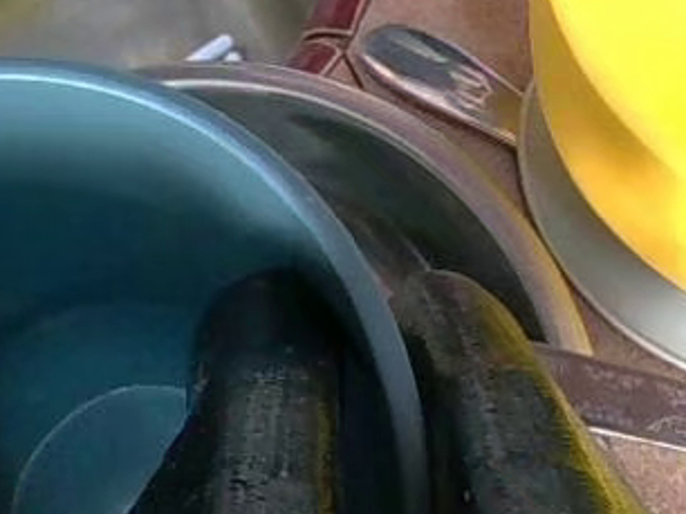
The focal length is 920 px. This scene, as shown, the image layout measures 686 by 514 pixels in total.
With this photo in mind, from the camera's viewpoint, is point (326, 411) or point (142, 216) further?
point (142, 216)

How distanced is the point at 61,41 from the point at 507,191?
0.951 ft

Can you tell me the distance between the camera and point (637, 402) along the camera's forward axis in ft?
0.310

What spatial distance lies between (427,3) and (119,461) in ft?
0.444

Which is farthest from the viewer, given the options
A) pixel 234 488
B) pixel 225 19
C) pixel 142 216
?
pixel 225 19

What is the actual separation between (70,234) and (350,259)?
41 millimetres

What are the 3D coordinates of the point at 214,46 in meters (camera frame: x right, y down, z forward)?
(-0.058, -0.093, 0.396)

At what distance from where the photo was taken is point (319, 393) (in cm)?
6.1

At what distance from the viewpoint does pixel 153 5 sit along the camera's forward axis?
41.2cm

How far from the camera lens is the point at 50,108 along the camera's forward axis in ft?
0.232

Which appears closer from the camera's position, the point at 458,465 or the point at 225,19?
the point at 458,465

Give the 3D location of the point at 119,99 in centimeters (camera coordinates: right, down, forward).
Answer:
(-1.7, -1.2, 6.8)

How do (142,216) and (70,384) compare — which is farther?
(70,384)

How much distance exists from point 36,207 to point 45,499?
0.046 m

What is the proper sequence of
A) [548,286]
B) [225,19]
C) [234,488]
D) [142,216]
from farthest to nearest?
[225,19] > [548,286] > [142,216] > [234,488]

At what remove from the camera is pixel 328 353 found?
0.216 feet

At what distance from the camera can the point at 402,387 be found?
0.206 feet

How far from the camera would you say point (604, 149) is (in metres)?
0.126

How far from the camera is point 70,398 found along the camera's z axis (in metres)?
0.118

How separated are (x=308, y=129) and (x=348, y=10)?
0.311ft

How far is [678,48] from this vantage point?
0.545 ft

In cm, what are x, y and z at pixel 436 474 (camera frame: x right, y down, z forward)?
(0.6, 1.5, 6.1)

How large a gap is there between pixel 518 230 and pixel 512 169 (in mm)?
81
